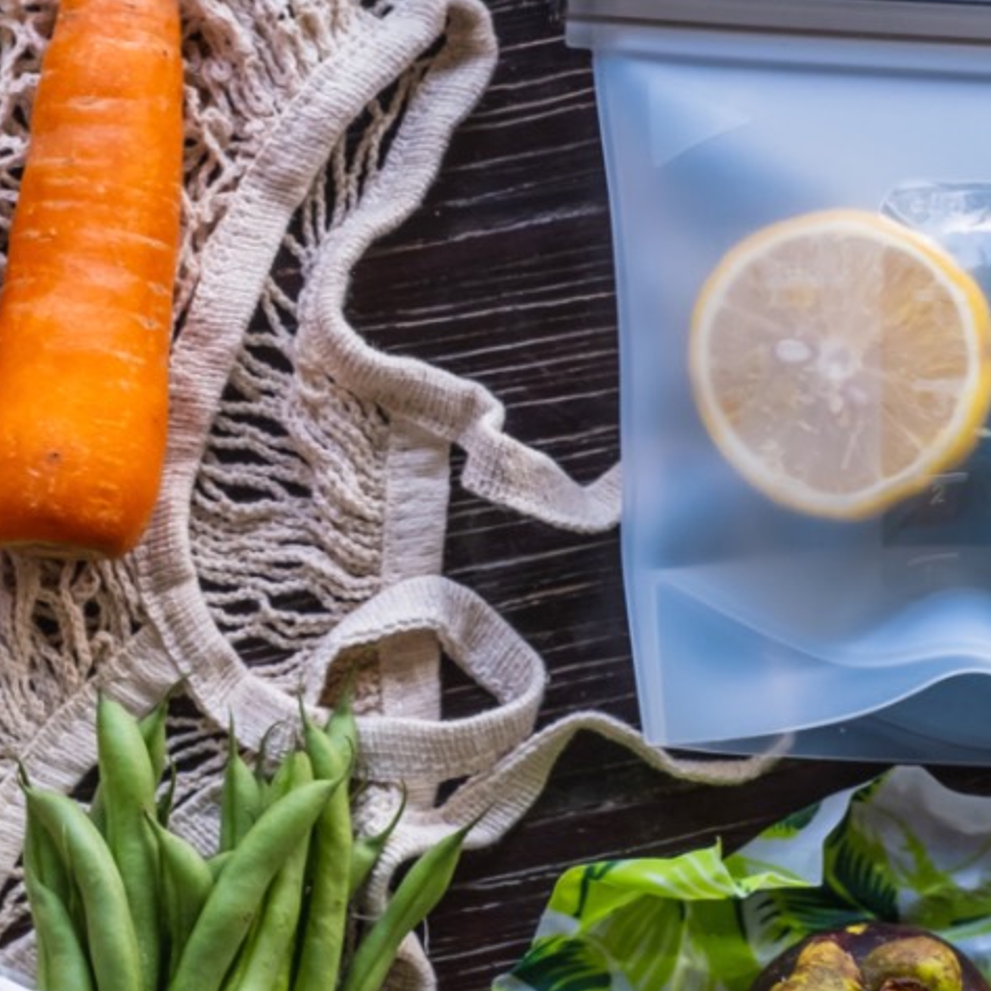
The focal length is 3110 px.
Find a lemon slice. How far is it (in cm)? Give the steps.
Location: (841, 360)
Edge pixels: (699, 289), (979, 431)
Apparent span = √((979 − 699)² + (431 − 289)²) = 314 px
True span ≈ 7.2 cm
Depth = focal length × true span ÷ apparent span = 3110 × 7.2 ÷ 314 = 71.3 cm
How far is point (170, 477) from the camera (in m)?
0.75
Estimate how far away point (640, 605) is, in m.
0.75
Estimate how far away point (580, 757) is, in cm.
76.1
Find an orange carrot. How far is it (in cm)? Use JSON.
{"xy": [95, 205], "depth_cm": 73.8}
